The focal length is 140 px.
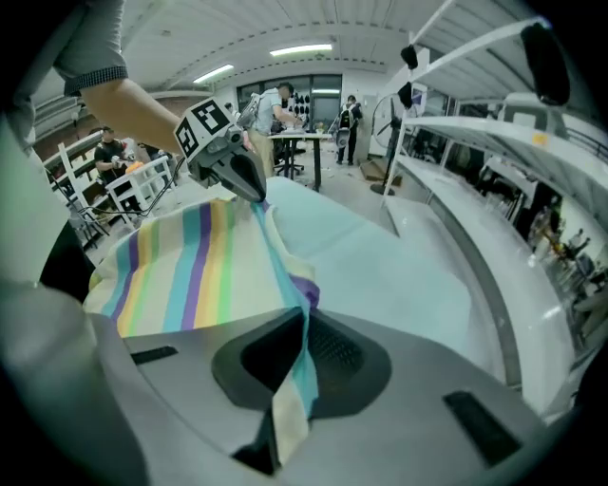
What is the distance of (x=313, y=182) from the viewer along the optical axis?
6.318 feet

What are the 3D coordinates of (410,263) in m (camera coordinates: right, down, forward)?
(0.160, 0.035, 0.191)

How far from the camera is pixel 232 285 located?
17.6 cm

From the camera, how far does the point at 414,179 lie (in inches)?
71.55

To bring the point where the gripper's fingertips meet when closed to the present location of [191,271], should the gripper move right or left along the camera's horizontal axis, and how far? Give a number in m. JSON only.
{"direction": "left", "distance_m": 0.174}

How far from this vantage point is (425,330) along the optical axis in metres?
0.121

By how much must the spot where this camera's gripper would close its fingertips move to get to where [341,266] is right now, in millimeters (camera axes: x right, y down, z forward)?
(56, -17, 91)

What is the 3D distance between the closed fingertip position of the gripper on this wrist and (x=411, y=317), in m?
0.140

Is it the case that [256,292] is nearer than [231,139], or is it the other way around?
[256,292]

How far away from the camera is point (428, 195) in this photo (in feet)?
4.718

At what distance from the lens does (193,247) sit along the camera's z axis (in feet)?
0.744

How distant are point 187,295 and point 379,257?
11.27 inches

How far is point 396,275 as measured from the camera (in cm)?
17.9

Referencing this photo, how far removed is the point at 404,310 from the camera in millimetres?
143

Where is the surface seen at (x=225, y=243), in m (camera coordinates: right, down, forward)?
(-0.143, 0.005, 0.235)

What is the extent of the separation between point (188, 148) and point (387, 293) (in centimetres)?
35.3

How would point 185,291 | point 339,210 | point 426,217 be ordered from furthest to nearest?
point 426,217
point 339,210
point 185,291

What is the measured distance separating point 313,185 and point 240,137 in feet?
5.920

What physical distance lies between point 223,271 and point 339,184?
2.353 metres

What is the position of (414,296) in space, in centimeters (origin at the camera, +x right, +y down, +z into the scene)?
(14.0, 7.3, 15.3)

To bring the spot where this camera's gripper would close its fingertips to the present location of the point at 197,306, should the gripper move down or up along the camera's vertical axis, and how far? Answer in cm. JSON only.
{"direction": "down", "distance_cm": 3.3}

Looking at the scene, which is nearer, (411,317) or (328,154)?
(411,317)

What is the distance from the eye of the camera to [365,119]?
9.604 ft

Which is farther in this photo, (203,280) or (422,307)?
(203,280)

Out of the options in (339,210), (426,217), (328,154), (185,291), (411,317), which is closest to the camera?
(411,317)

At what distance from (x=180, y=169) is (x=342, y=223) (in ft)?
16.921

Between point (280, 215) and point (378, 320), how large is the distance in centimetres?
24.3
